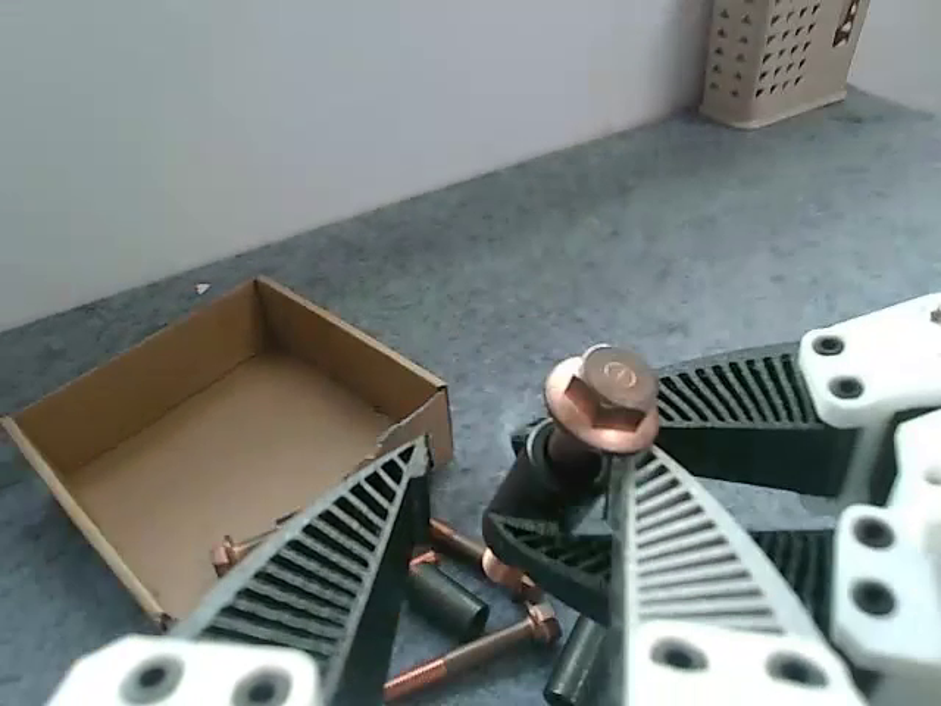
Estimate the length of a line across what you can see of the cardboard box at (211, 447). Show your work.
Actual size ≈ 14.5 cm
Endpoints: (78, 526), (384, 346)
Size in the image = √((384 − 78)² + (526 − 346)²) = 355 px
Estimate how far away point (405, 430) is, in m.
0.295
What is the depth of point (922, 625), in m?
0.085
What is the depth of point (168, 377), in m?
0.350
